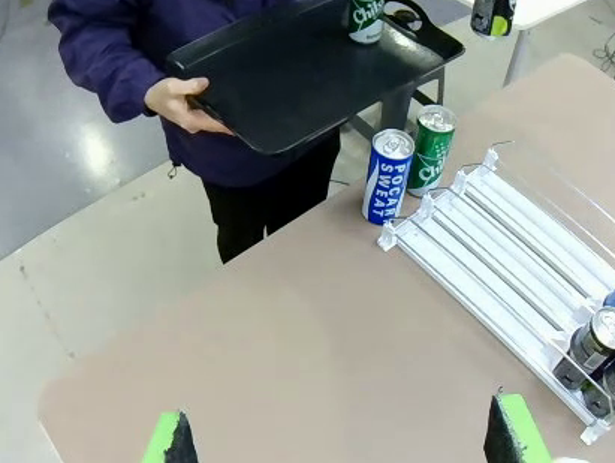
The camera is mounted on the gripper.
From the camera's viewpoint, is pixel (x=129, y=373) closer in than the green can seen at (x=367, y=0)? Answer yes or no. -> yes
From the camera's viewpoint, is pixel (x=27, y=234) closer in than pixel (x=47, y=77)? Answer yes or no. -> yes
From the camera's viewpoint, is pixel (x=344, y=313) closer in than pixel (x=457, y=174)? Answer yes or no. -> yes
